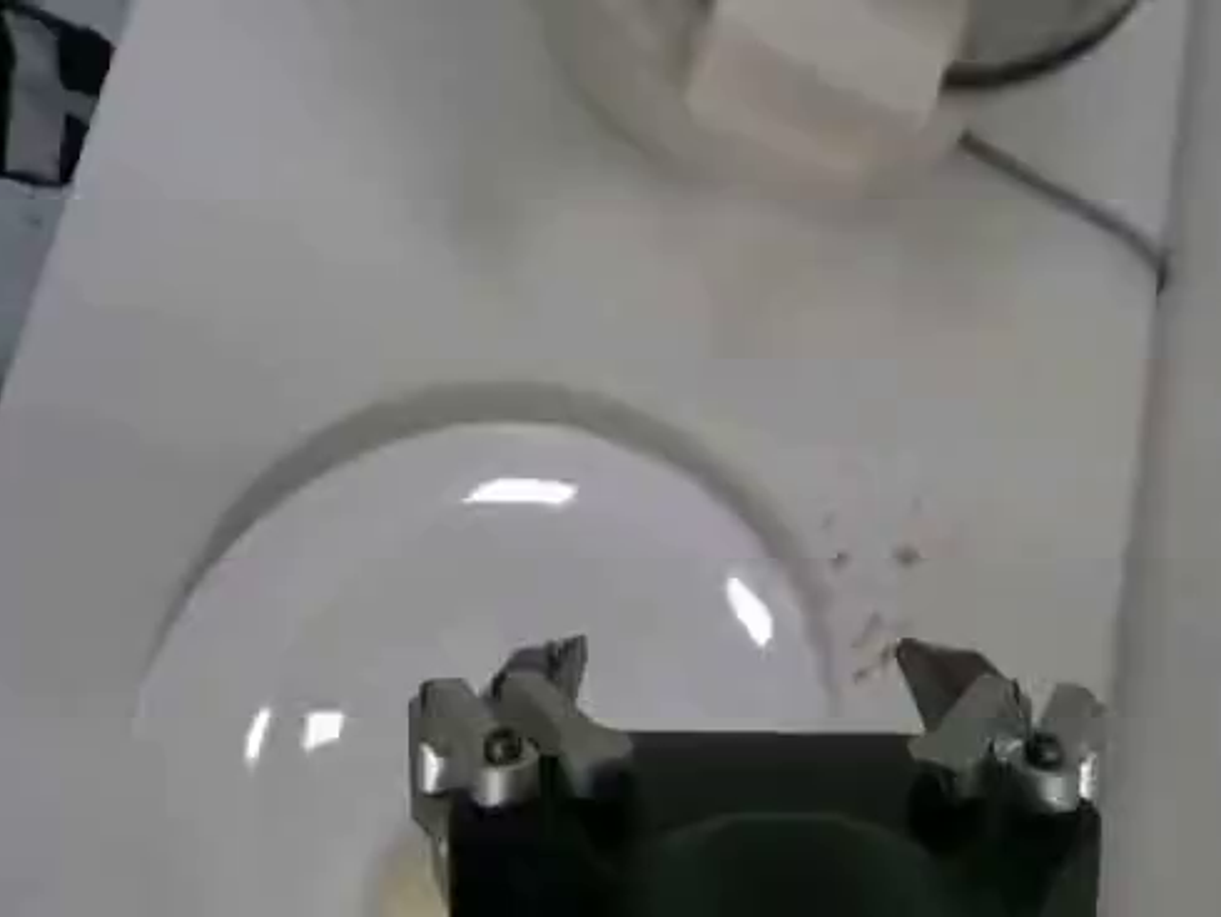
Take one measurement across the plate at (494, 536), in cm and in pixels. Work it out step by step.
True size ≈ 28.8 cm
Edges: (161, 788), (743, 520)
Apparent size = sqrt((743 - 161)^2 + (788 - 520)^2) = 641 px
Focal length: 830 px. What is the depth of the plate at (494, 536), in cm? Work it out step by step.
Distance = focal length * true size / apparent size = 830 * 28.8 / 641 = 37.3 cm
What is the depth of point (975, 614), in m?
0.477
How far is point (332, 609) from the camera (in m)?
0.379
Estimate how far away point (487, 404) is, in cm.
41.3
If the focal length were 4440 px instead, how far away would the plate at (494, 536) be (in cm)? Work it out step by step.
Distance = focal length * true size / apparent size = 4440 * 28.8 / 641 = 199.5 cm
